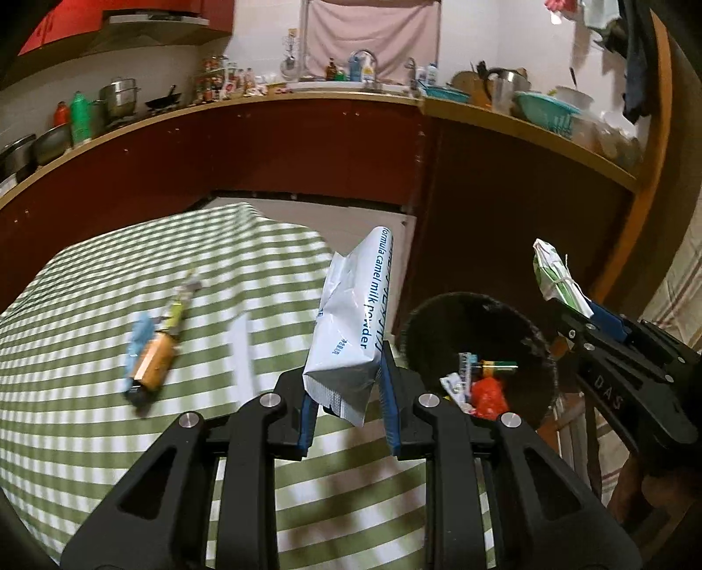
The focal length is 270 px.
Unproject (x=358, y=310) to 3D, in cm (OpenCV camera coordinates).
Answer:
(0.3, 1.1, 11.4)

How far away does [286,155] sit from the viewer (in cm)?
159.7

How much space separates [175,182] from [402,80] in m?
1.763

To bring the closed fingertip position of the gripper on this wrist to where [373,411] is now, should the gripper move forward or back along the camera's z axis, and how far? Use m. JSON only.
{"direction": "forward", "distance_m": 0.045}

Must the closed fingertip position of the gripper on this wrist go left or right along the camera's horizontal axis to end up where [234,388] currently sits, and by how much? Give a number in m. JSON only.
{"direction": "left", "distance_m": 0.088}

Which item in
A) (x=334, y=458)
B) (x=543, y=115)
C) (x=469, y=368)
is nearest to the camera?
(x=334, y=458)

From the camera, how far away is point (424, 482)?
0.135 metres

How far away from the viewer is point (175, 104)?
50.96 inches

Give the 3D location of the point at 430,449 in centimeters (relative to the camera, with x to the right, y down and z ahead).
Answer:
(2.1, 4.5, 6.2)

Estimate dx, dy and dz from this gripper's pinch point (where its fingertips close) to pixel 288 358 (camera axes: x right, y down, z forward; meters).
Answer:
(-0.049, 0.023, 0.071)

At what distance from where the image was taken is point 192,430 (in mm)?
57

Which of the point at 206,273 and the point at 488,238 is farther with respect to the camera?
the point at 488,238

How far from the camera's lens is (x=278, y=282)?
0.885 feet

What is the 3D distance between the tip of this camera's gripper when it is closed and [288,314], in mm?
120

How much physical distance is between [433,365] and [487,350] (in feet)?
0.330

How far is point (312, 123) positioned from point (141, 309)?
1569mm

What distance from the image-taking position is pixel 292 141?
1.526 meters

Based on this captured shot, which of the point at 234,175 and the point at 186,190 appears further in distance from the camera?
the point at 234,175

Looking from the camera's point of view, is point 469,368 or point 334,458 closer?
point 334,458

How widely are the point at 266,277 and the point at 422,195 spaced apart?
426 millimetres

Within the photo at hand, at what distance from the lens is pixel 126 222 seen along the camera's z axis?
3.436 feet

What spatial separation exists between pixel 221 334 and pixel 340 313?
6.05 inches

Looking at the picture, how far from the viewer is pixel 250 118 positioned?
1.446 m

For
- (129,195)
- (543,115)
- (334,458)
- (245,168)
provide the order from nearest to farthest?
1. (334,458)
2. (543,115)
3. (129,195)
4. (245,168)

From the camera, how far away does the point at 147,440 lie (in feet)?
0.437

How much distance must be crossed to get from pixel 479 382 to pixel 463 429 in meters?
0.313

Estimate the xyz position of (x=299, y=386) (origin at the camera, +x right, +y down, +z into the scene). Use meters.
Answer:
(-0.018, 0.035, 0.087)
